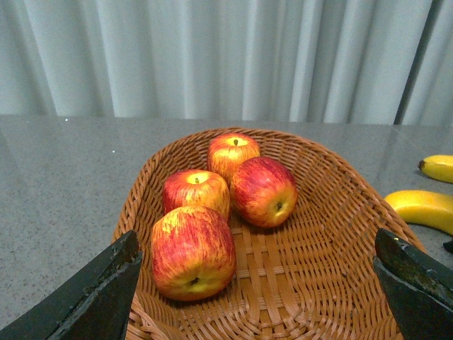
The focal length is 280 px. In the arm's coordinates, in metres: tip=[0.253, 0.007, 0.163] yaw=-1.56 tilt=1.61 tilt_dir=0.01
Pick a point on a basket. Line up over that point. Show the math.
Basket: at (304, 283)
Spot straight below the gripper: below the image
Gap right in the image ≈ 0.064 m
Gap up in the image ≈ 0.096 m
Image right, in the arm's axes = (cos(yaw), sin(yaw)) = (cos(-1.56), sin(-1.56)) = (0.011, -1.000)
Image up, in the arm's axes = (-sin(yaw), cos(yaw)) = (1.000, 0.011)
Move = gap right × image right + gap up × image up = 0.064 × (0.011, -1.000) + 0.096 × (1.000, 0.011) = (0.097, -0.063) m
New position = tip + move = (0.253, 0.007) + (0.097, -0.063) = (0.350, -0.056) m
Length of the move = √(0.097² + (-0.063)²) = 0.116 m
Lined up to begin with (within 0.02 m)? 0.116 ≥ 0.02, so no
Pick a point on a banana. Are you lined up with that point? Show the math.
Banana: at (436, 166)
Spot straight below the gripper: below the image
Gap right in the image ≈ 0.309 m
Gap up in the image ≈ 0.296 m
Image right, in the arm's axes = (cos(yaw), sin(yaw)) = (cos(-1.56), sin(-1.56)) = (0.011, -1.000)
Image up, in the arm's axes = (-sin(yaw), cos(yaw)) = (1.000, 0.011)
Move = gap right × image right + gap up × image up = 0.309 × (0.011, -1.000) + 0.296 × (1.000, 0.011) = (0.299, -0.306) m
New position = tip + move = (0.253, 0.007) + (0.299, -0.306) = (0.552, -0.299) m
Length of the move = √(0.299² + (-0.306)²) = 0.428 m
Lined up (within 0.02 m)? 0.428 ≥ 0.02, so no
